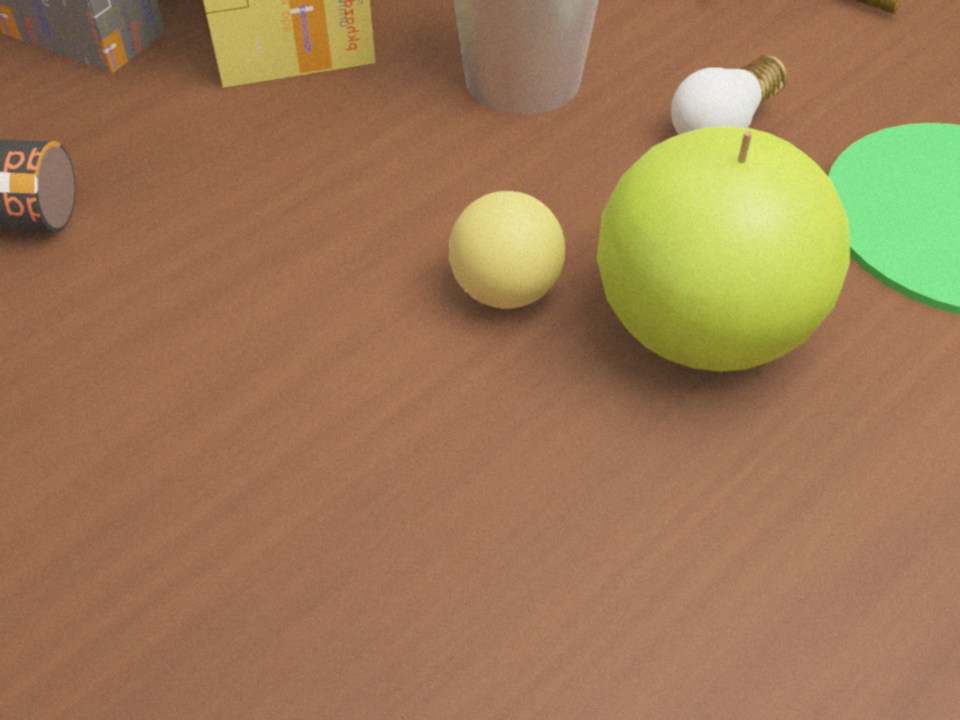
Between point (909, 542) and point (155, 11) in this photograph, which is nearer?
point (909, 542)

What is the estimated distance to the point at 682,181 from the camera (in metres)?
0.311

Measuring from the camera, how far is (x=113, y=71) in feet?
1.513

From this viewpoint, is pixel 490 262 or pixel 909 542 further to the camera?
pixel 490 262

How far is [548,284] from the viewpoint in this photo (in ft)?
1.166

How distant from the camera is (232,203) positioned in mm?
408

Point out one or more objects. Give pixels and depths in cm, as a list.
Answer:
- bulb [726,95]: 40.4 cm

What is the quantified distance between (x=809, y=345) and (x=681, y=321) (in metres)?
0.071

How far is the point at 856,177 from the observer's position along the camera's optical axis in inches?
16.19

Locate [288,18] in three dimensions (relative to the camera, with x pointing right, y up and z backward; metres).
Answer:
(-0.079, 0.141, -0.439)

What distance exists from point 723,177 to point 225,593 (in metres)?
0.187

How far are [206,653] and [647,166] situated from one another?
0.627ft

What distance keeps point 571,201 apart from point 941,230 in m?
0.137

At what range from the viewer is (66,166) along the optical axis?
15.61 inches

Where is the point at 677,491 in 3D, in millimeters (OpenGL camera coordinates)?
(60, -40, -324)

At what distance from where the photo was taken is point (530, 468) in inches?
12.97

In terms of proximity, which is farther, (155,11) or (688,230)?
(155,11)

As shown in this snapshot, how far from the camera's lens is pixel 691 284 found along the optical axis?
30.7 cm
